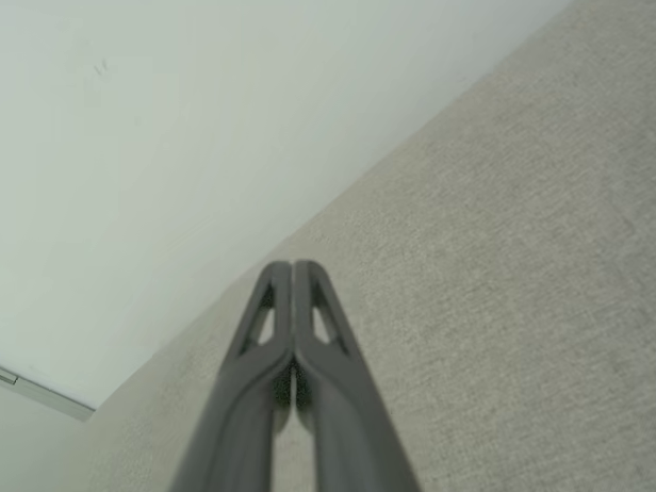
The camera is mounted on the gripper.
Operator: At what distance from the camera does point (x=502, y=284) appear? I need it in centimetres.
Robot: 26.5 cm
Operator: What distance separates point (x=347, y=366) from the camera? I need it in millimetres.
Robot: 79 mm
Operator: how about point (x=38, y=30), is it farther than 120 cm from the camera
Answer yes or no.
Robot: no
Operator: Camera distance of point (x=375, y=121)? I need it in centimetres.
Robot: 62.7 cm
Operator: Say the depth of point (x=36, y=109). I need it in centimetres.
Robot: 62.6 cm
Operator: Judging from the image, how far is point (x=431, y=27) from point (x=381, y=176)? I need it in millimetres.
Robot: 211 mm
